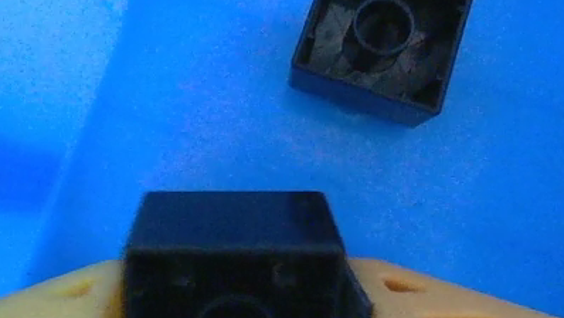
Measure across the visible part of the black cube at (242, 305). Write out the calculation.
True size ≈ 3.1 cm
Edge pixels: (125, 305), (340, 305)
Apparent size = 340 - 125 = 215 px
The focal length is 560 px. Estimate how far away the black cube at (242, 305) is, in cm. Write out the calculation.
Distance = focal length × true size / apparent size = 560 × 3.1 / 215 = 8.1 cm
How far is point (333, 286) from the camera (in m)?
0.08
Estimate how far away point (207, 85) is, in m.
0.14
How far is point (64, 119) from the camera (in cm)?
12.9
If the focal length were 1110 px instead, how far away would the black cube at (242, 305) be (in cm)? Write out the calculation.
Distance = focal length × true size / apparent size = 1110 × 3.1 / 215 = 16.0 cm
